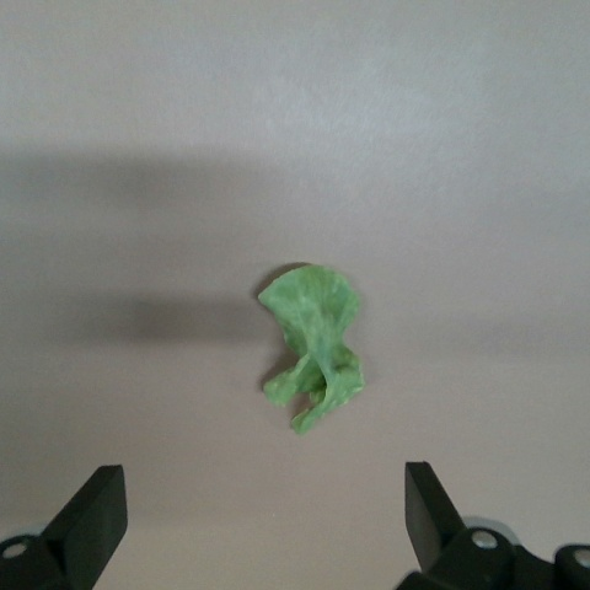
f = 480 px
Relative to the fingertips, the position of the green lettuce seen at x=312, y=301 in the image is higher.
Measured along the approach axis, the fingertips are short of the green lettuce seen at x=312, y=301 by 6 inches.
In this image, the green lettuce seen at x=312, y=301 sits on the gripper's right.
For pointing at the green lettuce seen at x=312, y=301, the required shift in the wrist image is up.
